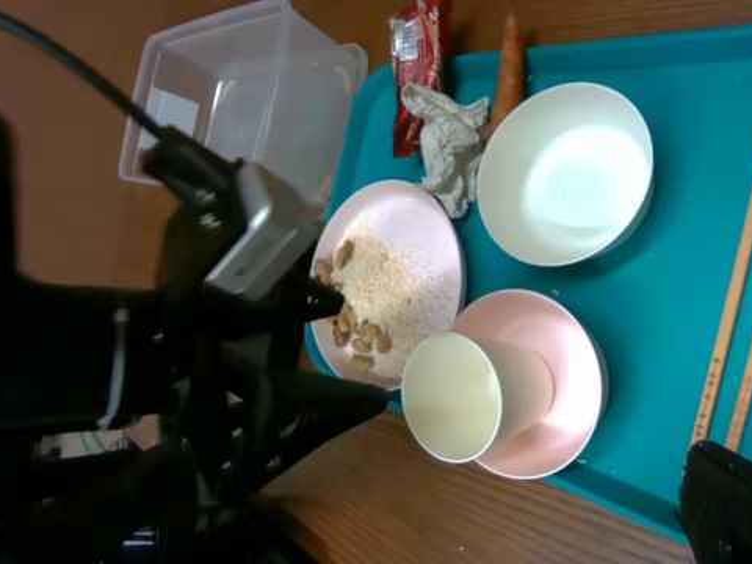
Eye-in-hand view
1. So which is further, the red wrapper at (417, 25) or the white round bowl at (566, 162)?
The red wrapper
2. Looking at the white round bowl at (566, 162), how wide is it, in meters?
0.112 meters
